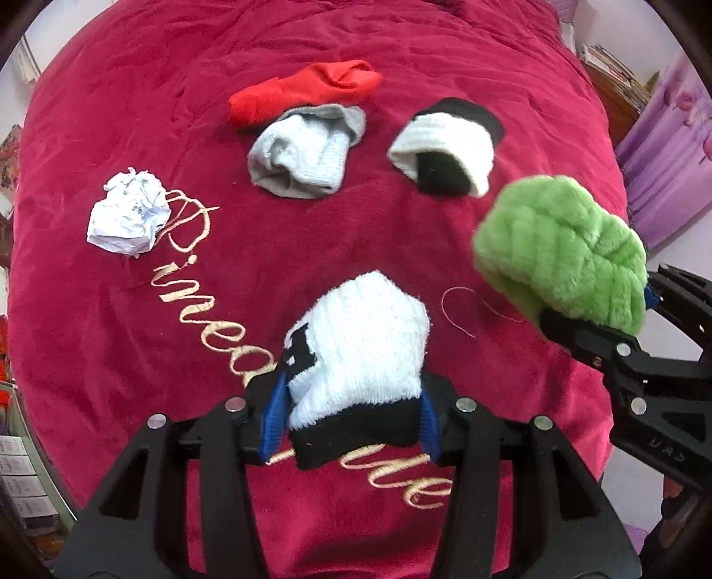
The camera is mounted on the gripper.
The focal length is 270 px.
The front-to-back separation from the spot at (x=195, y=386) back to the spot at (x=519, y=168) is 6.1 centimetres.
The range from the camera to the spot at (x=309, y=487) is 11.3 centimetres.
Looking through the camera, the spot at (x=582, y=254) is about 7.7 centimetres away.
